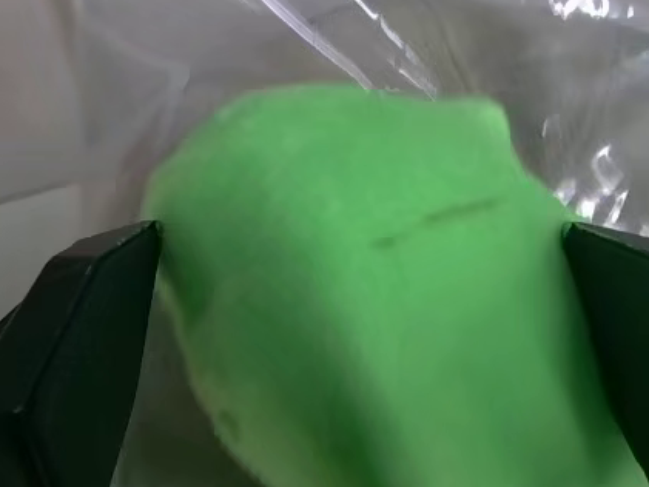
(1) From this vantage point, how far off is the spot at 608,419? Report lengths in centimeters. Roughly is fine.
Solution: 9
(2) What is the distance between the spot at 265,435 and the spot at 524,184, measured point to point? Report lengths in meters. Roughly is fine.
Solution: 0.06
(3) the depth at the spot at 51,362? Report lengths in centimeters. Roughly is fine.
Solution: 6
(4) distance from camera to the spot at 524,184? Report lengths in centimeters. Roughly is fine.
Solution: 10
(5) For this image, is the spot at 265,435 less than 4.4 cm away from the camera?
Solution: no
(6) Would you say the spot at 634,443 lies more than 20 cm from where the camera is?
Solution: no
